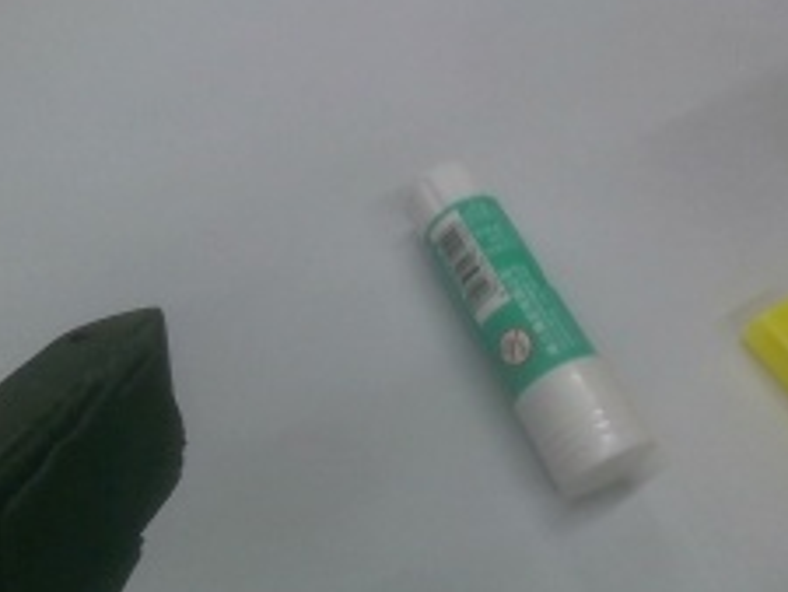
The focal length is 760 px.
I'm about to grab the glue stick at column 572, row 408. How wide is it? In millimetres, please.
Roughly 23 millimetres
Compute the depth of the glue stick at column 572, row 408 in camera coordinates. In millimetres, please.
Roughly 180 millimetres
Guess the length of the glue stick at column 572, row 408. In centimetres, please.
Roughly 9.7 centimetres
